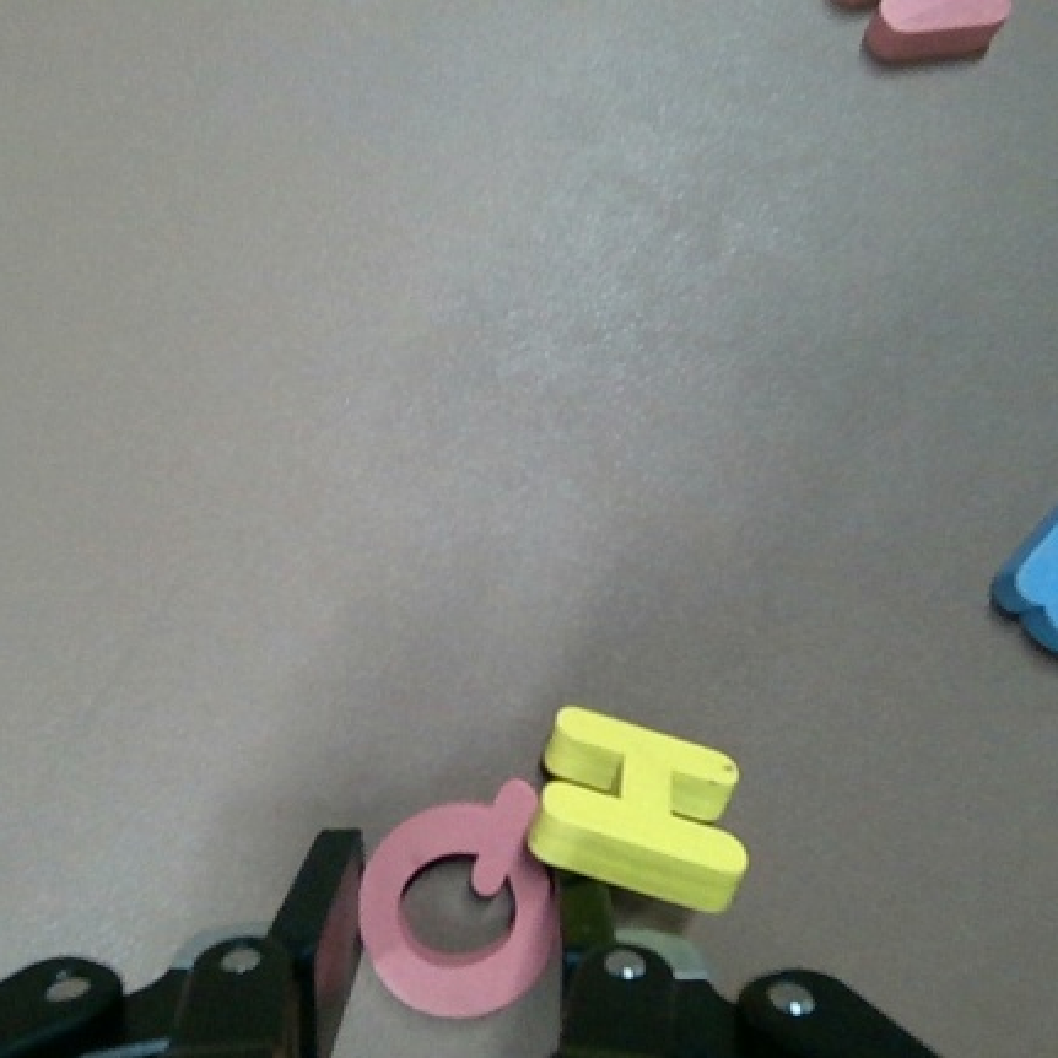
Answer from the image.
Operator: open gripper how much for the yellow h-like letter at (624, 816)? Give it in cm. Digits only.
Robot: 3.1
